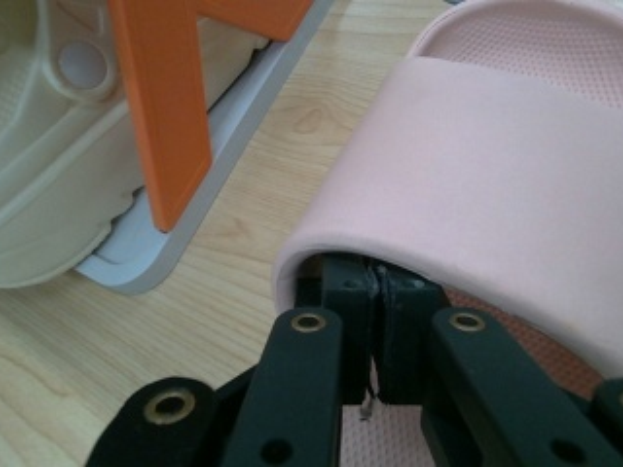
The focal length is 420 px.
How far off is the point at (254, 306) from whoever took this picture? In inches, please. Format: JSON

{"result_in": 6.6}

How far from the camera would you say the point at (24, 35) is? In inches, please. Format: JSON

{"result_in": 7.9}

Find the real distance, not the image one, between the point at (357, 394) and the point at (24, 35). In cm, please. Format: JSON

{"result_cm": 22.3}

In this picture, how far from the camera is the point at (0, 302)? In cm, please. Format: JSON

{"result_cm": 21.4}

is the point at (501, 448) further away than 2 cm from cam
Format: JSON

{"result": true}

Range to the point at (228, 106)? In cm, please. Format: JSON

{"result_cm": 20.2}

